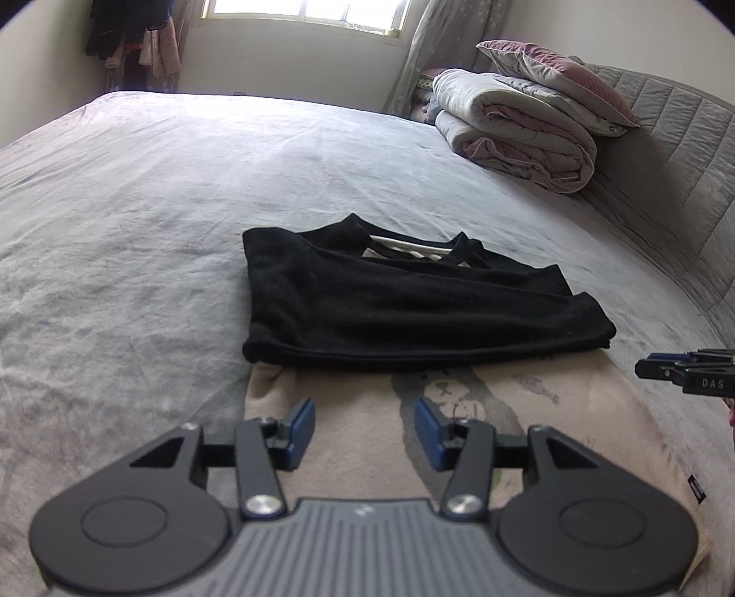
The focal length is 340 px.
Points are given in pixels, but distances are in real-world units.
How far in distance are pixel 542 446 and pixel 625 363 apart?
1.230 feet

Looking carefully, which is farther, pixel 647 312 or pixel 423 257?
pixel 647 312

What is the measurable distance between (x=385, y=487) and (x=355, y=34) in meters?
2.55

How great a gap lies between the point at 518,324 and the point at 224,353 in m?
0.26

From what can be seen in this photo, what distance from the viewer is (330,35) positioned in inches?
66.35

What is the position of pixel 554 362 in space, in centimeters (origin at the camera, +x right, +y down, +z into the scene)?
(18.4, 3.7, 29.2)

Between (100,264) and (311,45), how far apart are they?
2330 millimetres

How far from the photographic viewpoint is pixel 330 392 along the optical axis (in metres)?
0.21

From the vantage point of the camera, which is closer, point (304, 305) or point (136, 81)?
point (304, 305)

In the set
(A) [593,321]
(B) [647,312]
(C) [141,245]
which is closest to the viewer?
(C) [141,245]

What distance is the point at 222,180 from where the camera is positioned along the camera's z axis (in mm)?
429

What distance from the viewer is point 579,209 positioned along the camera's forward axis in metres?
0.85

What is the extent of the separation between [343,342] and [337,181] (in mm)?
354

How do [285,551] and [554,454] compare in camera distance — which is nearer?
[285,551]

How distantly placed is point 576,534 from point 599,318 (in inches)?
14.80

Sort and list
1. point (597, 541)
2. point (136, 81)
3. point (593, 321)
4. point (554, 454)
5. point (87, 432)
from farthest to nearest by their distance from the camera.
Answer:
point (136, 81) → point (593, 321) → point (87, 432) → point (554, 454) → point (597, 541)

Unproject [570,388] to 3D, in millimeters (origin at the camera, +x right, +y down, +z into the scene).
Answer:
(189, 59, 269)

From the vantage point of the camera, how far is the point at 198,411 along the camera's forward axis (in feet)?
0.60

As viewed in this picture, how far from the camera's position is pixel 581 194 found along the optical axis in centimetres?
97.4

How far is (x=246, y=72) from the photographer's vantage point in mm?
1767

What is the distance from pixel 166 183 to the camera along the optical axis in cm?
39.5

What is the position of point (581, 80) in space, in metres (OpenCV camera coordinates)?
(0.666, -0.744, 0.684)

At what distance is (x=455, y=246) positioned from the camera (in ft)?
1.30
